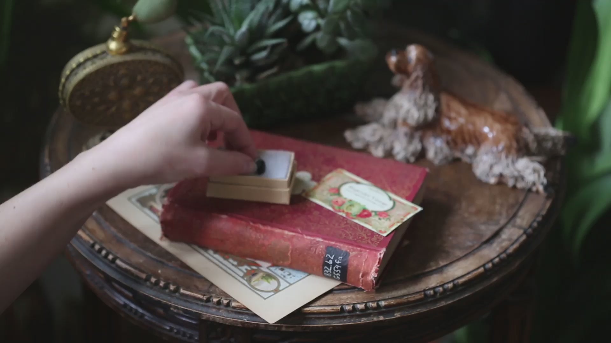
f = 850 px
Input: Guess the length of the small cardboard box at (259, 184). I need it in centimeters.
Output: 7.5 cm
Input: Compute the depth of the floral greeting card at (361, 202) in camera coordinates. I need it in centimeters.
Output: 69.8 cm
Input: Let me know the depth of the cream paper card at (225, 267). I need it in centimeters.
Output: 67.2 cm
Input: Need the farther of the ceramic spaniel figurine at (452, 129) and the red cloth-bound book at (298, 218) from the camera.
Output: the ceramic spaniel figurine
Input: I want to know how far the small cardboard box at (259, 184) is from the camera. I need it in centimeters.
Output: 68.9 cm
